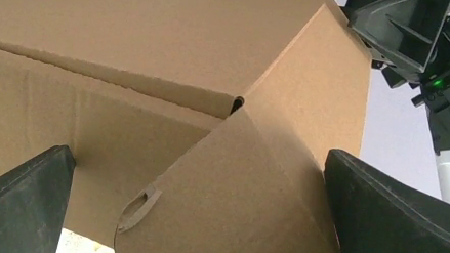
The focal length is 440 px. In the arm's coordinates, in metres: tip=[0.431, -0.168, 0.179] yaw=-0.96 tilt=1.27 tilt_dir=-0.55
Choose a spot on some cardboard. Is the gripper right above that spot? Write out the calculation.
Cardboard: pixel (193, 76)
Going straight down, the gripper lands at: (199, 152)
Offset right in the image ≈ 0.002 m
Offset up in the image ≈ 0.027 m
Image right, in the arm's axes = (cos(yaw), sin(yaw)) = (cos(-0.96), sin(-0.96)) = (0.574, -0.819)
Image up, in the arm's axes = (-sin(yaw), cos(yaw)) = (0.819, 0.574)
Move = offset right × image right + offset up × image up = 0.002 × (0.574, -0.819) + 0.027 × (0.819, 0.574) = (0.023, 0.014) m
New position = tip + move = (0.431, -0.168) + (0.023, 0.014) = (0.454, -0.154) m
Length of the move = √(0.023² + 0.014²) = 0.027 m
Lined up (within 0.02 m)? 0.027 ≥ 0.02, so no
